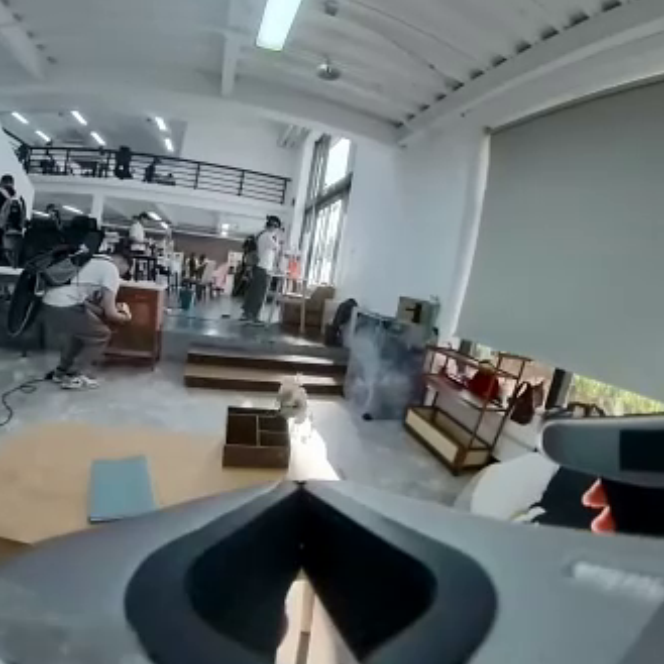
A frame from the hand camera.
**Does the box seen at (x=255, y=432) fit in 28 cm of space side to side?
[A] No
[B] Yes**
B

